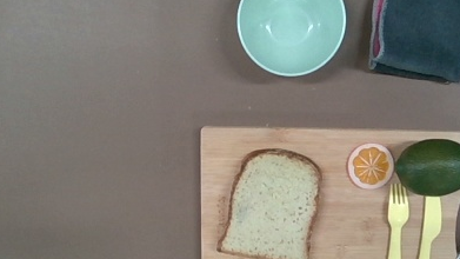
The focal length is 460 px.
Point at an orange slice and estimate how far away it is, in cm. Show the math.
Location: (370, 163)
Opposite edges: (370, 144), (370, 188)
Span in pixels = 188 − 144 = 44 px
Real span ≈ 5.7 cm
Distance = focal length × real span / span in pixels = 460 × 5.7 / 44 = 59.6 cm
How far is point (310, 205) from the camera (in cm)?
57.9
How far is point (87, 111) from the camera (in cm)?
58.3
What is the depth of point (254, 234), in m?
0.59
